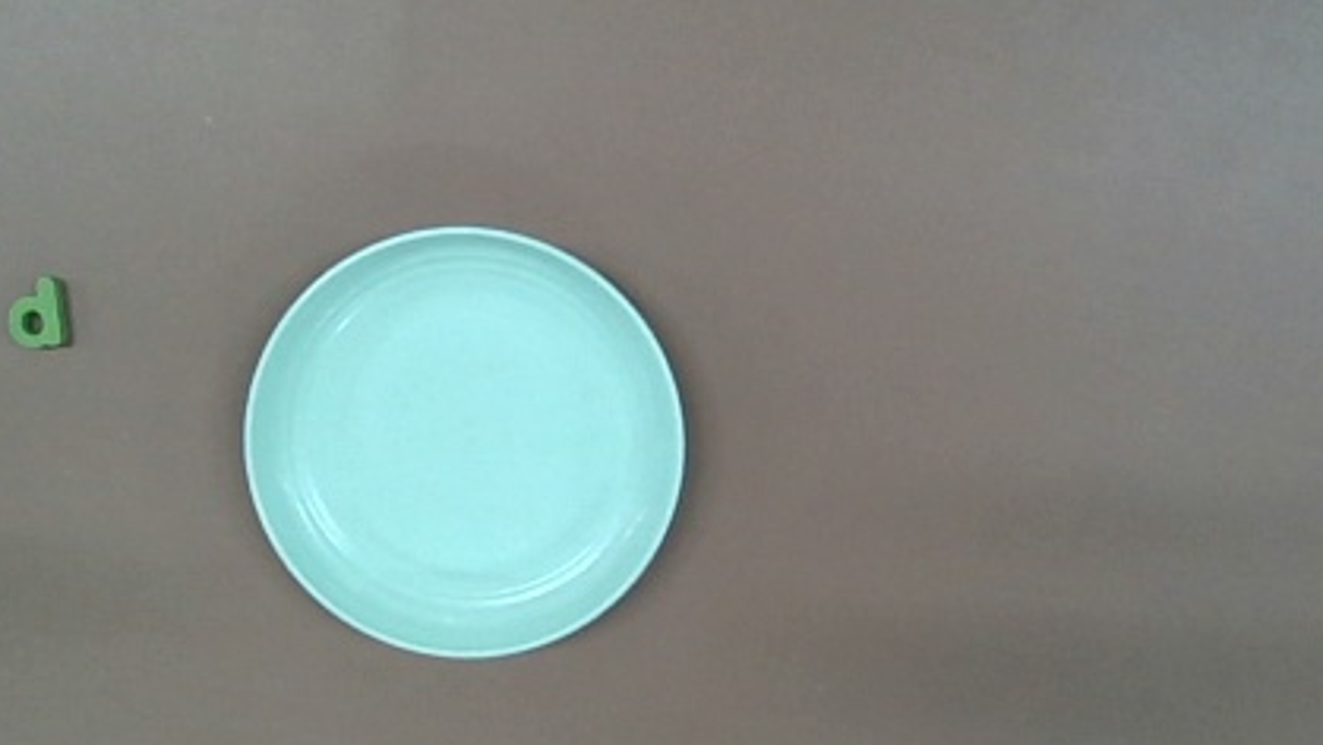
How wide is the green plate, so I know how far to open the claw? A rough figure will do. Answer: 201 mm
